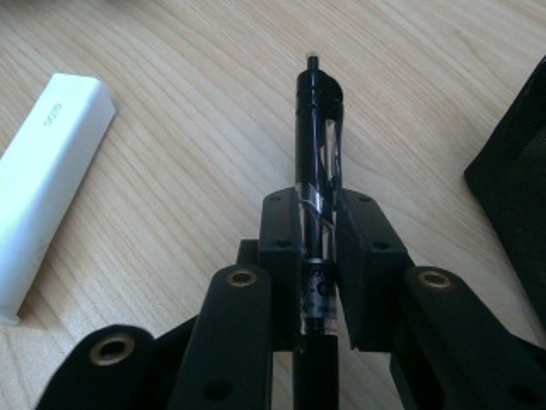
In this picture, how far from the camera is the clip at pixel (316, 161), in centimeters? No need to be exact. 11 cm
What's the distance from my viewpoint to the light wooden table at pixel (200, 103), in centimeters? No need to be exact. 16 cm
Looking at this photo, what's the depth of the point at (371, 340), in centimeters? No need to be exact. 8 cm
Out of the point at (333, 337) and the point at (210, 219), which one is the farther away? the point at (210, 219)
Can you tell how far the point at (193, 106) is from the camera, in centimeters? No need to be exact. 16 cm
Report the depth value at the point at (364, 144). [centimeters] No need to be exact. 15 cm
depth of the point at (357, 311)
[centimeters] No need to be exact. 8 cm
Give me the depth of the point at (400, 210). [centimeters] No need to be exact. 14 cm
